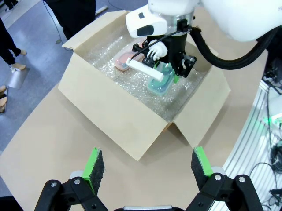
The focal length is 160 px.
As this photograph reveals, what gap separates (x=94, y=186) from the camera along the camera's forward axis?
10.1cm

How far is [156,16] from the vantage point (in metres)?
0.255

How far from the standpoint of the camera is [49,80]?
149.5cm

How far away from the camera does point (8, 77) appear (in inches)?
58.54

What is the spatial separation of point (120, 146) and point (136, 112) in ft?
0.339

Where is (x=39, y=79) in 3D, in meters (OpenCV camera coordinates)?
(-1.116, -0.310, 1.493)

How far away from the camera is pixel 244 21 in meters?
0.155

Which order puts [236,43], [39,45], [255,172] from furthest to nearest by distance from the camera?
[39,45] > [236,43] > [255,172]

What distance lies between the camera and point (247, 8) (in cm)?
13.7

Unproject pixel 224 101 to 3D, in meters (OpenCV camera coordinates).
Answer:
(0.266, -0.020, 0.462)

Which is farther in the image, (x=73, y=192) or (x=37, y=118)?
(x=37, y=118)

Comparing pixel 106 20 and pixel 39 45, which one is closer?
pixel 106 20

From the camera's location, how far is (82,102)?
17.22 inches

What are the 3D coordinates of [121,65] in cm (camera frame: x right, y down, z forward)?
(-6.2, -13.8, 50.1)

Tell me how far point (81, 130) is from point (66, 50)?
1.551 m

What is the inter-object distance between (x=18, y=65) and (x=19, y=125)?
73.6 centimetres

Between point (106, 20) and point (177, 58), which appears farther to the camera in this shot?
point (106, 20)

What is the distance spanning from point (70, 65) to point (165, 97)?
305 mm

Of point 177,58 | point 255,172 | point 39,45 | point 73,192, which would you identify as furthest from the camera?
point 39,45

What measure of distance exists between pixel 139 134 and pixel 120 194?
0.179 metres

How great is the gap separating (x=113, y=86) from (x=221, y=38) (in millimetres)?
544

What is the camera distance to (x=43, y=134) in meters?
0.441

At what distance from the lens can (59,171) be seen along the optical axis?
1.328 ft
